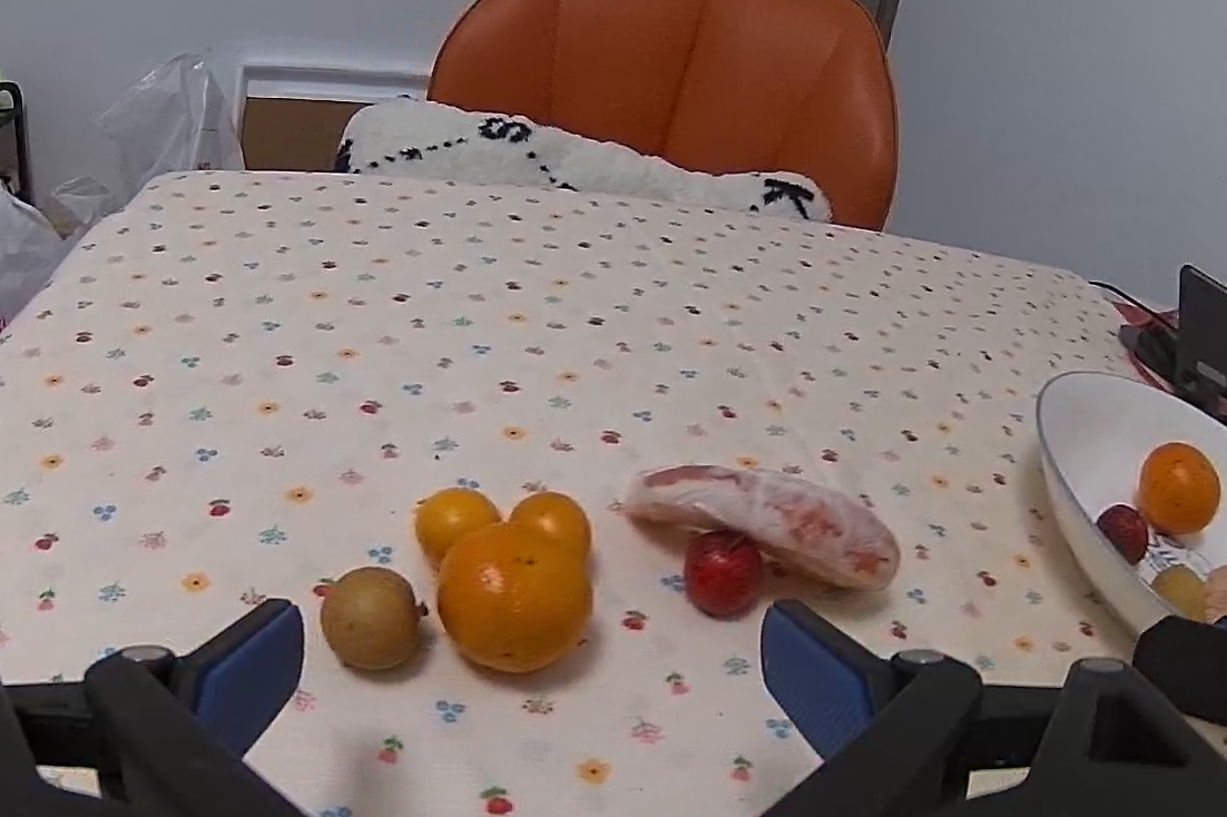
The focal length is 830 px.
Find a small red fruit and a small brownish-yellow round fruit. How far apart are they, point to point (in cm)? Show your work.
Small red fruit: at (724, 573), depth ~ 23.5 cm
Small brownish-yellow round fruit: at (373, 618), depth ~ 19.7 cm
Offset across the image ~ 9.4 cm
Depth offset = 23.5 - 19.7 = 3.8 cm
Straight-line distance = sqrt(offset across the image**2 + depth offset**2) = sqrt(9.4**2 + 3.8**2) = 10.1 cm
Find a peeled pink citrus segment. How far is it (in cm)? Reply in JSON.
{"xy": [768, 523], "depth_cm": 22.7}
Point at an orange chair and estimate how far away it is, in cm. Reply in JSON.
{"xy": [668, 84], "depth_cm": 82.0}
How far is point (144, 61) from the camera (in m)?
1.475
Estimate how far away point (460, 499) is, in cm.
23.5
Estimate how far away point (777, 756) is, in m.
0.202
